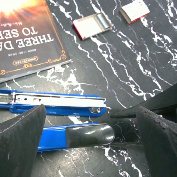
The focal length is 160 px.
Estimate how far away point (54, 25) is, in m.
0.285
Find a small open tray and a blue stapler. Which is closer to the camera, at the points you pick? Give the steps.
Small open tray: pixel (86, 27), depth ≈ 31.0 cm
Blue stapler: pixel (49, 100), depth ≈ 23.2 cm
Compare the depths: 23.2 < 31.0
Closer: blue stapler
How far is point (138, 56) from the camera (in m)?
0.348
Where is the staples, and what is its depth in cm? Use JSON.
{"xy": [103, 20], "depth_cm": 32.9}
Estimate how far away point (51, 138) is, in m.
0.199
